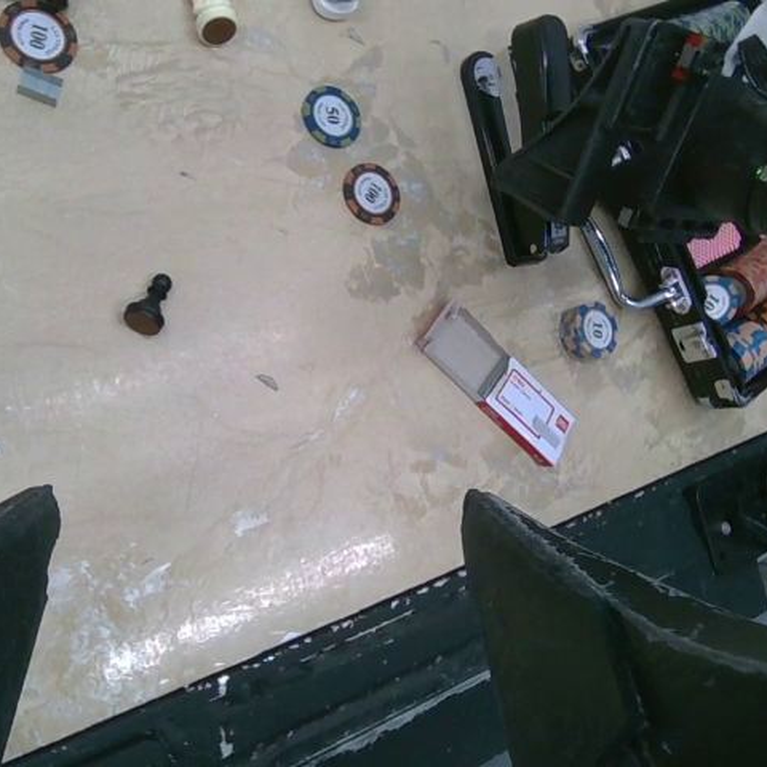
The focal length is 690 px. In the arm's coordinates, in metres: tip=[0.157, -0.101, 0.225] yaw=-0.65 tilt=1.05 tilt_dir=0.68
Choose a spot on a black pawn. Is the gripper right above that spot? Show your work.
Black pawn: at (143, 310)
Going straight down, the gripper lands at: (109, 502)
Offset right in the image ≈ 0.009 m
Offset up in the image ≈ 0.096 m
Image right, in the arm's axes = (cos(yaw), sin(yaw)) = (cos(-0.65), sin(-0.65)) = (0.796, -0.605)
Image up, in the arm's axes = (-sin(yaw), cos(yaw)) = (0.605, 0.796)
Move = offset right × image right + offset up × image up = 0.009 × (0.796, -0.605) + 0.096 × (0.605, 0.796) = (0.065, 0.071) m
New position = tip + move = (0.157, -0.101) + (0.065, 0.071) = (0.222, -0.030) m
Distance to move = √(0.065² + 0.071²) = 0.096 m
Lined up (within 0.02 m)? 0.096 ≥ 0.02, so no
